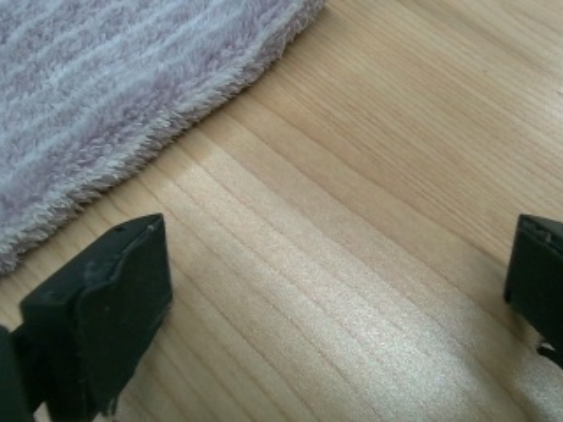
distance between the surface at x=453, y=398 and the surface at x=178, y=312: 70 mm
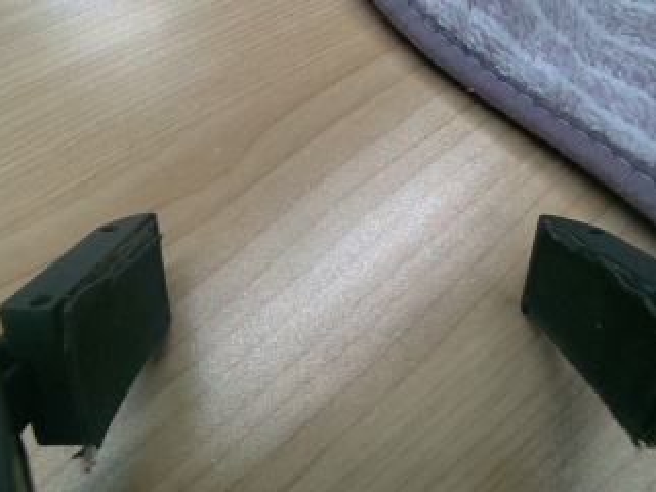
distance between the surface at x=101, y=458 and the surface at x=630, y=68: 165 mm
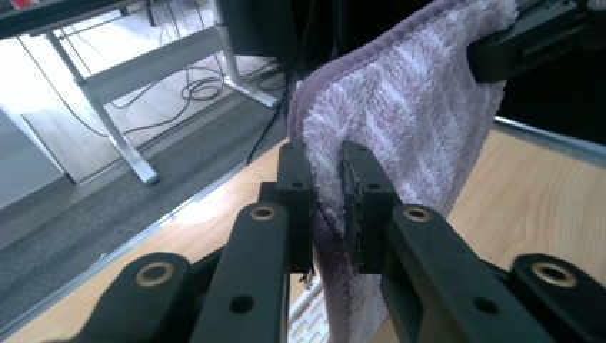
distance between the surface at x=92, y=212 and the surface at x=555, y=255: 1531 mm
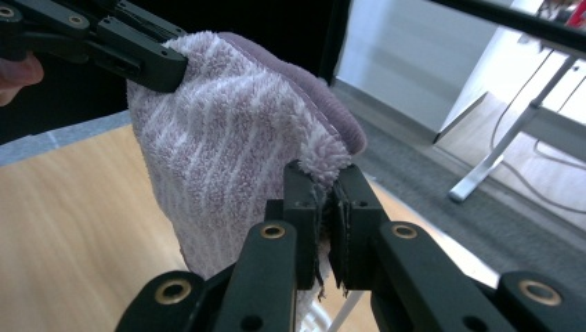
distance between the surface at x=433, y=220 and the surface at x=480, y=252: 205 mm
